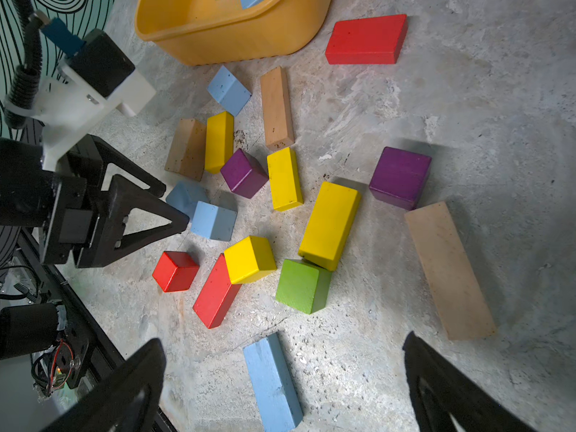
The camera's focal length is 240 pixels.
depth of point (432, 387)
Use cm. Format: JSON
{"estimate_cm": 8.2}
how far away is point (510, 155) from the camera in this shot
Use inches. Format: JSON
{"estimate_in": 6.4}
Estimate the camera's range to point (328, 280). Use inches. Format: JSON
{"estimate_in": 7.6}
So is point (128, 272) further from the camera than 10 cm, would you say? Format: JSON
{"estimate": true}
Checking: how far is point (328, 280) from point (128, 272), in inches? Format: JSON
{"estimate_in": 10.5}
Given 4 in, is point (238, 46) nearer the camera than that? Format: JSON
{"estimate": false}
